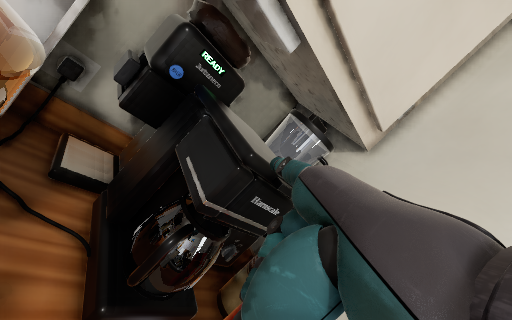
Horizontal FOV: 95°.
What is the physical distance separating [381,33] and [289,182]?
1.191ft

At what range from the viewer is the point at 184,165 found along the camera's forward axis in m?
0.324

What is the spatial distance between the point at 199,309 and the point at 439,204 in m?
0.519

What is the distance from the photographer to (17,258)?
1.022ft

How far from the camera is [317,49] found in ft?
1.219

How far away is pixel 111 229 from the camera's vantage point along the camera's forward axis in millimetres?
393

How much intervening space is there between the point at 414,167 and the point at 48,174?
0.735 m

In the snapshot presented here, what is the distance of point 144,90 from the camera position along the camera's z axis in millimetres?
420

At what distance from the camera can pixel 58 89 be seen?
1.709 feet

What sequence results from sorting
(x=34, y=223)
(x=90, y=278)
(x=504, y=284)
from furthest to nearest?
(x=34, y=223) → (x=90, y=278) → (x=504, y=284)

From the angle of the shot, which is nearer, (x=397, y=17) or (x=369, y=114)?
(x=397, y=17)

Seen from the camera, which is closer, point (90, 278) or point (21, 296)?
point (21, 296)

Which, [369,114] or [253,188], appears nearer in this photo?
[253,188]

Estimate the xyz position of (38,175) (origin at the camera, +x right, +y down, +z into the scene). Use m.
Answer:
(-0.392, 0.028, 0.427)

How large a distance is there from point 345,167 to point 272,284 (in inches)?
23.12

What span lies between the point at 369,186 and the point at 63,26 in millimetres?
505

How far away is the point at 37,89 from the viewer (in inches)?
19.35

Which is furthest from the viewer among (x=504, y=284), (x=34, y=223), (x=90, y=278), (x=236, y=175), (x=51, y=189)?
(x=51, y=189)

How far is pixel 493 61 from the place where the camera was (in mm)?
526

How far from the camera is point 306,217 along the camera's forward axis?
0.352ft

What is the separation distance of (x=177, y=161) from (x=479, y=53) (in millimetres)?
712

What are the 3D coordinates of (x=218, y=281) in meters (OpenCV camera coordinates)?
(-0.092, 0.297, 0.579)

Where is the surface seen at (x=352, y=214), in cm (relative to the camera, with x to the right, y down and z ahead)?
(3.1, 1.7, 7.5)
